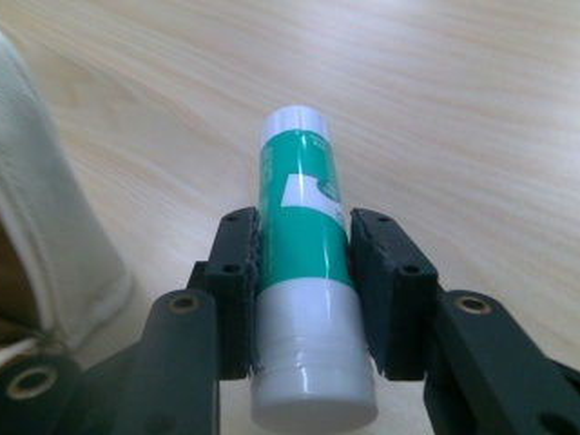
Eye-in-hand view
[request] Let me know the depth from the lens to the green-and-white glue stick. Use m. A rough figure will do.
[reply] Approx. 0.09 metres
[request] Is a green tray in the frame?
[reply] No
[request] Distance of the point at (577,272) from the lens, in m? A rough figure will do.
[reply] Approx. 0.16 metres
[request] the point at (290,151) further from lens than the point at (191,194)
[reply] No
